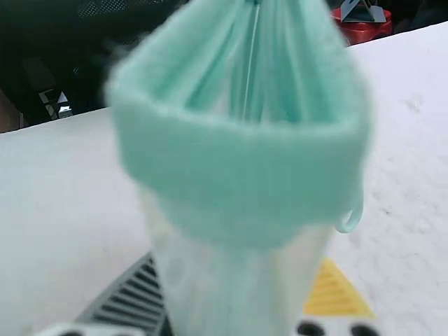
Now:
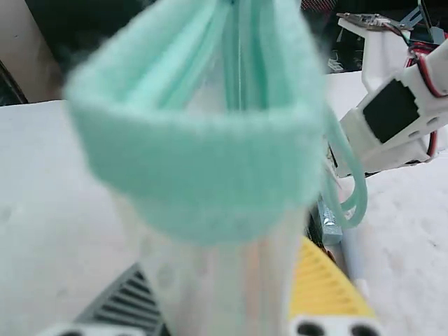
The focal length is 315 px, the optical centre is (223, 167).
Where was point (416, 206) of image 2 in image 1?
[366, 179]
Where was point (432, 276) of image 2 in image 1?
[388, 243]
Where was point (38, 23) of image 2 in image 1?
out of view
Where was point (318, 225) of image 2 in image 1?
hidden
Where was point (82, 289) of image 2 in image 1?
[49, 321]
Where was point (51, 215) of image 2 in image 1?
[8, 253]
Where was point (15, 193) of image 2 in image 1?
out of view
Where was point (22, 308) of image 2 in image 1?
out of view
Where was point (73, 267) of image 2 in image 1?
[36, 301]
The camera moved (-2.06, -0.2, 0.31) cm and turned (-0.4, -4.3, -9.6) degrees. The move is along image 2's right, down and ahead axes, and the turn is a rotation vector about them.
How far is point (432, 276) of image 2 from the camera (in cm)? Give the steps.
Match in image 1: (388, 243)
Lens distortion: small
Corrected for the turn = (388, 243) rotated by (0.4, 4.3, 9.6) degrees = (403, 273)
Shift in x = 403 - 432 = -29 px
Pixels from centre = 403 - 223 = 180 px
Depth = (focal length * move right - pixels from centre * move ahead) / shift = (315 * (-2.06) - 180 * 0.31) / (-29) = (-648.9 - 55.8) / (-29) = -704.7 / (-29) = 24.3 cm
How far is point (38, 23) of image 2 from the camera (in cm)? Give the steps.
Match in image 1: out of view, so can't triangulate
Depth by eye ≈ 116.9 cm
